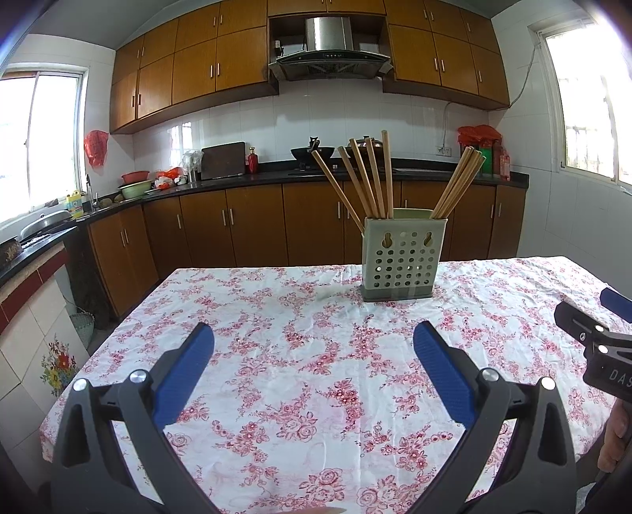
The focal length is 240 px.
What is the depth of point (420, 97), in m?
1.636
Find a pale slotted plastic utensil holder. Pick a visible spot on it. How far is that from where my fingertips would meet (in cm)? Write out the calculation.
Where the fingertips would meet: pixel (314, 321), depth: about 13.1 cm
Pale slotted plastic utensil holder: pixel (400, 270), depth: about 37.2 cm
Ahead = object depth - fingertip depth = 37.2 - 13.1 = 24.1 cm
Right of the fingertips: about 13.7 cm
Down from the fingertips: about -1.6 cm
Distance = sqrt(ahead^2 + right^2 + down^2) = sqrt(24.1^2 + 13.7^2 + (-1.6)^2) = 27.8 cm
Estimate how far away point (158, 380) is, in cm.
6.5
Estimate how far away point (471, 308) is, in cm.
34.4
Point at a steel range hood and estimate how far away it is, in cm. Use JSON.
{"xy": [330, 56], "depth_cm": 120.4}
